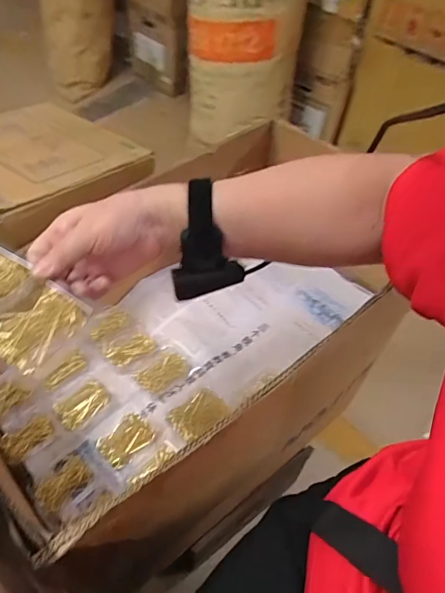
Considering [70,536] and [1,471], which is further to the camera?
[1,471]

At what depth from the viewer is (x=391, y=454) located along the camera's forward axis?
41.4cm

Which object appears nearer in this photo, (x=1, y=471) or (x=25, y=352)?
(x=25, y=352)

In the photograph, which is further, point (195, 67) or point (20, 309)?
point (195, 67)

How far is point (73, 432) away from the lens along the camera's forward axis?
1.784 feet

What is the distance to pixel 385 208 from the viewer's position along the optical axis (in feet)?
1.243

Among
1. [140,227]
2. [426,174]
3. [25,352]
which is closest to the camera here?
[25,352]

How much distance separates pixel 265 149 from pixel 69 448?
54.8 cm

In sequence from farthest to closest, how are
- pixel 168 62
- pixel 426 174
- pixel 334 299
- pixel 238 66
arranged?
1. pixel 168 62
2. pixel 238 66
3. pixel 334 299
4. pixel 426 174

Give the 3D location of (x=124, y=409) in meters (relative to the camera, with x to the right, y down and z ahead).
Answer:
(-0.133, 0.154, 0.566)

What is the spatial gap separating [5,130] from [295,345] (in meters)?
0.646

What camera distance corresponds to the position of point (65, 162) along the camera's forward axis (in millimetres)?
771

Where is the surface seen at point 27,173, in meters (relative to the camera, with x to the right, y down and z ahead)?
(-0.315, -0.190, 0.721)

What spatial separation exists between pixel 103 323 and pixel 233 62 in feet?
4.329

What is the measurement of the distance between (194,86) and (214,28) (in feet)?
0.588

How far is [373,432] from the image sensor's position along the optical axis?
1183 millimetres

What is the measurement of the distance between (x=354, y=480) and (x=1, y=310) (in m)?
0.338

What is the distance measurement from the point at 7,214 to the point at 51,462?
0.355 metres

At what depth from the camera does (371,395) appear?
1.147m

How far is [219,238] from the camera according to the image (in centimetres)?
40.8

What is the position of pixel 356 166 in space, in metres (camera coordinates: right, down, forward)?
(0.099, -0.094, 0.387)

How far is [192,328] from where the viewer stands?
2.207 feet

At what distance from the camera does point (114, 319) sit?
674mm
